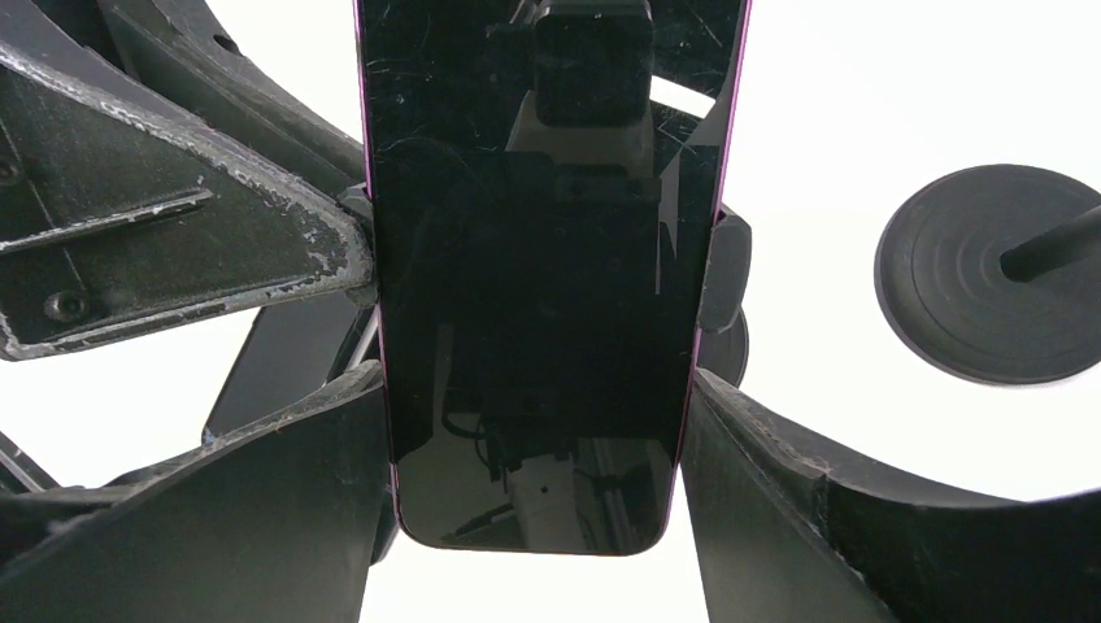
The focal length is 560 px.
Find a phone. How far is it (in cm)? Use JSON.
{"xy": [544, 158], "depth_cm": 10.4}
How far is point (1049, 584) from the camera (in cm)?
4.4
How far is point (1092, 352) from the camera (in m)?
0.259
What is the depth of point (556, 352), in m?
0.119
